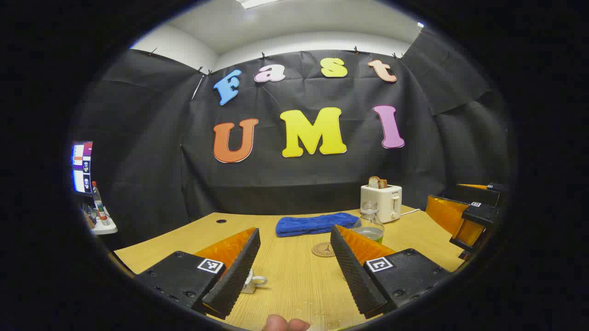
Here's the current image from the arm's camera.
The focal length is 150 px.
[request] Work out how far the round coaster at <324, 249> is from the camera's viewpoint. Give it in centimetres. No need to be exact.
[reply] around 36 centimetres
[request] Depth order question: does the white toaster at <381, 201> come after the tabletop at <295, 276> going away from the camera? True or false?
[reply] true
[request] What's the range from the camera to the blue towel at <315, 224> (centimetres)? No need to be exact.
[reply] around 50 centimetres
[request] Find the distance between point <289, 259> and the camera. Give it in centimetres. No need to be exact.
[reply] around 32 centimetres
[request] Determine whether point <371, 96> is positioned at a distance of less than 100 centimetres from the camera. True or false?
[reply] true
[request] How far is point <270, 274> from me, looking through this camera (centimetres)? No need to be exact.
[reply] around 25 centimetres
